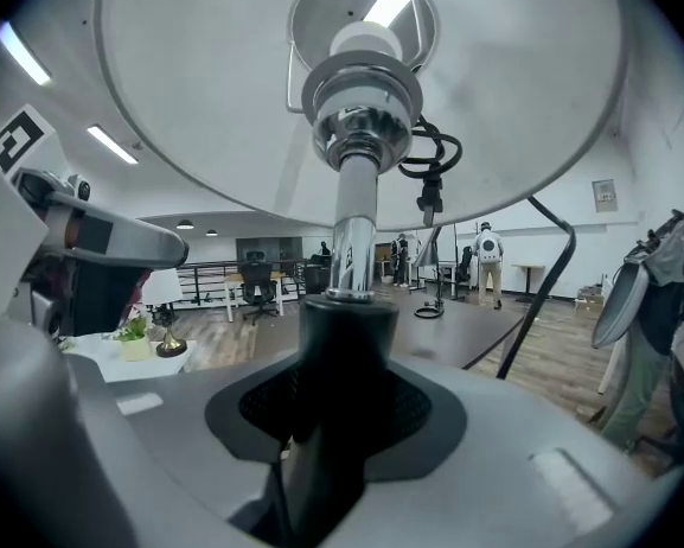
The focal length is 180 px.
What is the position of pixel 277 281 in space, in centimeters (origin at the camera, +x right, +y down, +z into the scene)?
(-107.4, 13.5, 292.2)

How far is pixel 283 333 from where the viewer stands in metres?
0.76

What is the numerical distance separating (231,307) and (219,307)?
28.1 centimetres

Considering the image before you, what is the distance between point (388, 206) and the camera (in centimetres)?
15.8

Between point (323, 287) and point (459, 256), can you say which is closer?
point (323, 287)

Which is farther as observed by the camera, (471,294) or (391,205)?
(471,294)

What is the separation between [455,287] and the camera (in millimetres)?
3470

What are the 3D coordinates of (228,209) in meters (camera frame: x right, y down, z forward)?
(-2.268, -1.263, 3.095)

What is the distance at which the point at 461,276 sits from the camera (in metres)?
3.56

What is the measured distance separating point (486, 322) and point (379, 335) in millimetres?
931

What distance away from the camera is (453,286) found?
3.57m

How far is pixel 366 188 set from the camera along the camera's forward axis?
2.90 inches

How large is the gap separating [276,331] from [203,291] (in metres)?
3.63

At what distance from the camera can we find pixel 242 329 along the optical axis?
236.3cm

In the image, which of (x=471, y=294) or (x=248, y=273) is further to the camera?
(x=471, y=294)

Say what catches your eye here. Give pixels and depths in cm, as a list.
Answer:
- black column [346, 319]: 6.5 cm

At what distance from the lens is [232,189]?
121mm

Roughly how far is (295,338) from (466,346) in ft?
2.13
